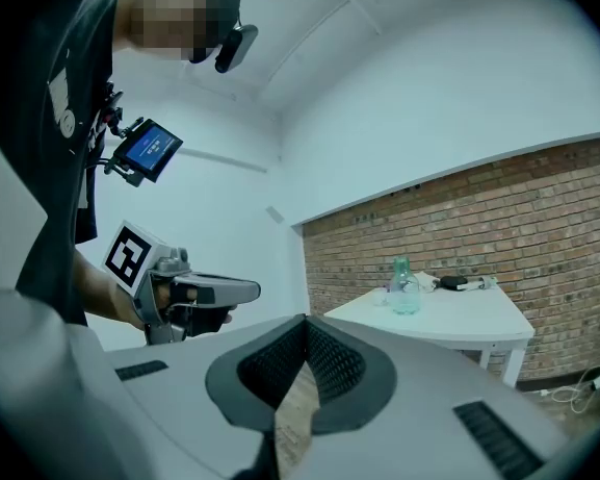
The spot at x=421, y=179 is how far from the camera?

about 2.5 ft

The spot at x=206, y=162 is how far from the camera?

about 4.6 ft

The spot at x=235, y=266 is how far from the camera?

about 4.9 ft

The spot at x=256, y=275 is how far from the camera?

about 5.3 ft

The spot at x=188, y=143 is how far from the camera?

about 4.2 ft

